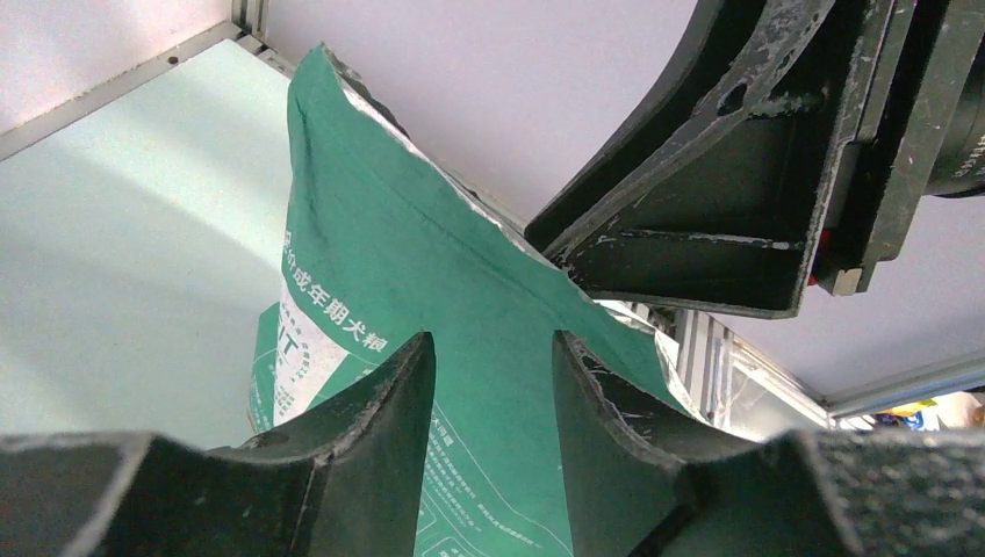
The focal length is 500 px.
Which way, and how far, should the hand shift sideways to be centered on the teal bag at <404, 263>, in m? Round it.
0.03 m to the left.
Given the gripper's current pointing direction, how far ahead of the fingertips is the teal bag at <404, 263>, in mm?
27 mm in the pointing direction.
